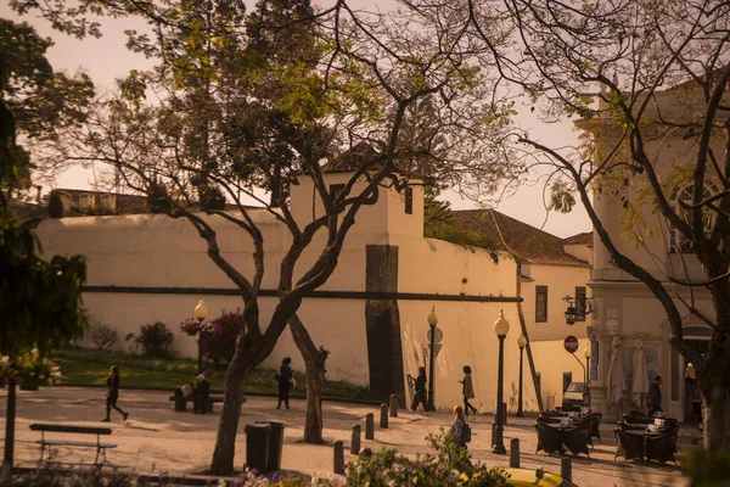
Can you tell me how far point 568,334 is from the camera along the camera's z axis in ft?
157

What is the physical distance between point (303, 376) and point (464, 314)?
25.9 feet

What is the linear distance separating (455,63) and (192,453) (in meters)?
9.36

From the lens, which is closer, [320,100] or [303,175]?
[320,100]

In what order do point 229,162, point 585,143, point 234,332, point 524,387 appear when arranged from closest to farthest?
point 585,143, point 229,162, point 234,332, point 524,387

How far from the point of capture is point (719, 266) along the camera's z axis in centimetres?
1183

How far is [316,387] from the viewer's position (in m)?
18.7

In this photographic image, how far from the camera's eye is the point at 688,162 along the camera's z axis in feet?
64.5

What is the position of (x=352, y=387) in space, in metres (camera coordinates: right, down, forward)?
(-0.42, 4.80, 29.84)

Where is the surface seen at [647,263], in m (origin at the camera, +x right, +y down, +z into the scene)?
(8.01, 0.57, 25.42)

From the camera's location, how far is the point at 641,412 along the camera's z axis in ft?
77.2

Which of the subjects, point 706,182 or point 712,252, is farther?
point 706,182

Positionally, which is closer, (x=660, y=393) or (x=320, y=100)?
(x=320, y=100)

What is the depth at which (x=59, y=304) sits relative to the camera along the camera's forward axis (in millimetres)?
5582

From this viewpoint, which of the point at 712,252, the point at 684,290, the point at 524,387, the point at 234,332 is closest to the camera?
the point at 712,252

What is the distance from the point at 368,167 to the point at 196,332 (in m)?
15.6

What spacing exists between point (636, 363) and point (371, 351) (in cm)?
913

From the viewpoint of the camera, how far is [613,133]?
24.8m

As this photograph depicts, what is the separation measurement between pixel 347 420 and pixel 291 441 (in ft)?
15.7

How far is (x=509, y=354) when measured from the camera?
38.6 meters

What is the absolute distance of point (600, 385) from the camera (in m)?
25.5

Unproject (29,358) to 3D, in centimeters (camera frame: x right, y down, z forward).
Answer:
(-436, 150, 1168)

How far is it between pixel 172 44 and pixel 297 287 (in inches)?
203
